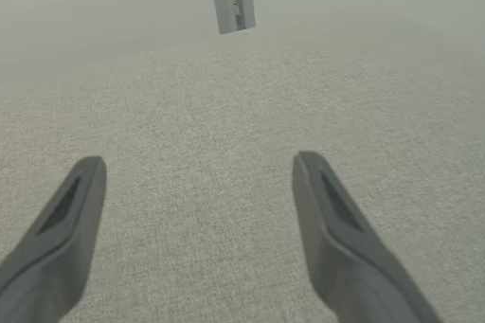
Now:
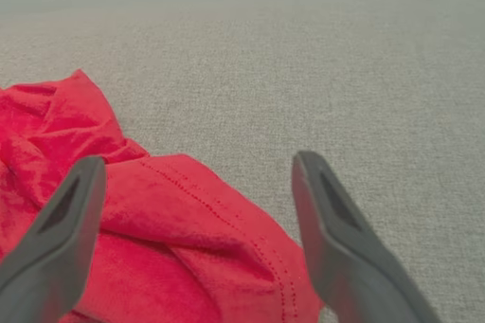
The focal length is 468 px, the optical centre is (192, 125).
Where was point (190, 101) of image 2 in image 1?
out of view
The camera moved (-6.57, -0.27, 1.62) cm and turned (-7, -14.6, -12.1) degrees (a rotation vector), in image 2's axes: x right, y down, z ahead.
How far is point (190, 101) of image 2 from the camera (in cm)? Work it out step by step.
In image 1: out of view, so can't triangulate
Depth ≈ 31.8 cm
